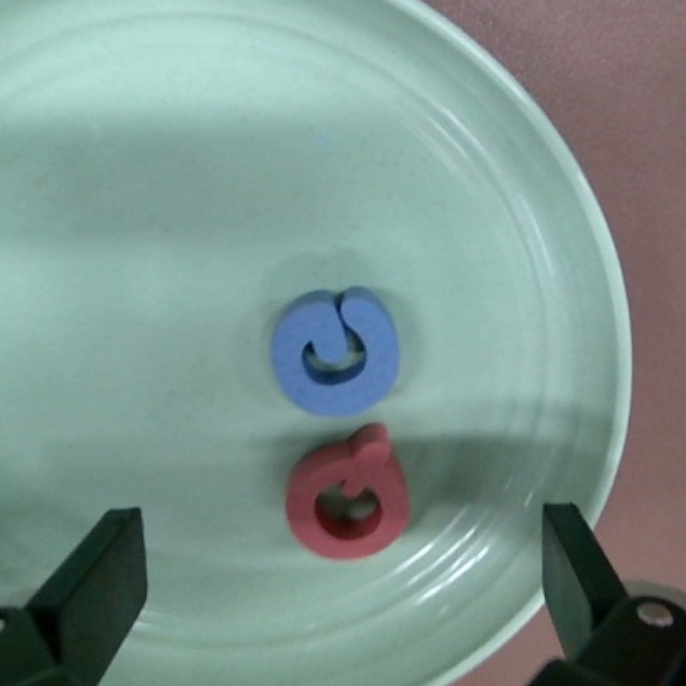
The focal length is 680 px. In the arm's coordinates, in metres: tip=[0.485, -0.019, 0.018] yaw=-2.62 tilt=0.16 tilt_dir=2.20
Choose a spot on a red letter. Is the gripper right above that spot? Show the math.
Red letter: pixel (343, 493)
Going straight down, the gripper lands at: (344, 494)
Gap right in the picture ≈ -0.001 m
Gap up in the picture ≈ -0.003 m
Picture right, in the arm's axes = (cos(yaw), sin(yaw)) = (cos(-2.62), sin(-2.62)) = (-0.867, -0.498)
Picture up, in the arm's axes = (-sin(yaw), cos(yaw)) = (0.498, -0.867)
Move = gap right · picture right + gap up · picture up = -0.001 · (-0.867, -0.498) + (-0.003) · (0.498, -0.867) = (-0.001, 0.003) m
New position = tip + move = (0.485, -0.019) + (-0.001, 0.003) = (0.484, -0.016) m
Length of the move = √((-0.001)² + 0.003²) = 0.003 m
Lined up (within 0.02 m)? 0.003 < 0.02, so yes
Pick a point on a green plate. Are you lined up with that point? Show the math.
Green plate: pixel (35, 199)
Going straight down, the gripper lands at: (344, 494)
Gap right in the picture ≈ -0.070 m
Gap up in the picture ≈ 0.076 m
Picture right, in the arm's axes = (cos(yaw), sin(yaw)) = (cos(-2.62), sin(-2.62)) = (-0.867, -0.498)
Picture up, in the arm's axes = (-sin(yaw), cos(yaw)) = (0.498, -0.867)
Move = gap right · picture right + gap up · picture up = -0.070 · (-0.867, -0.498) + 0.076 · (0.498, -0.867) = (0.099, -0.031) m
New position = tip + move = (0.485, -0.019) + (0.099, -0.031) = (0.584, -0.050) m
Length of the move = √(0.099² + (-0.031)²) = 0.104 m
Lined up (within 0.02 m)? 0.104 ≥ 0.02, so no
